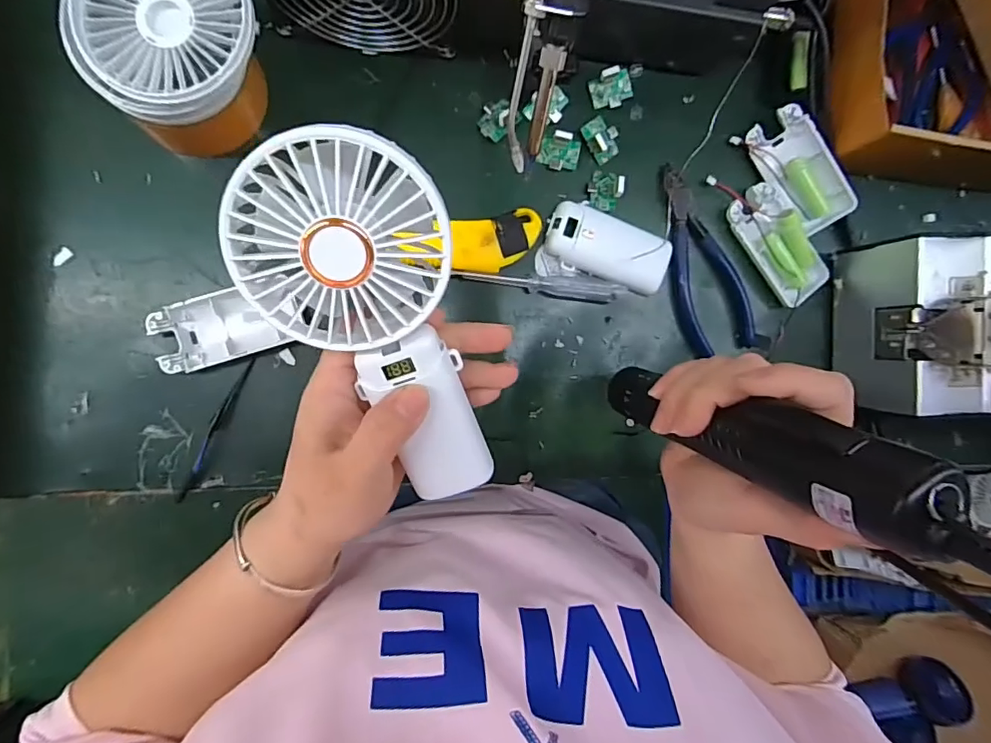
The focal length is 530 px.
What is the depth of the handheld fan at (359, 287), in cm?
23.7
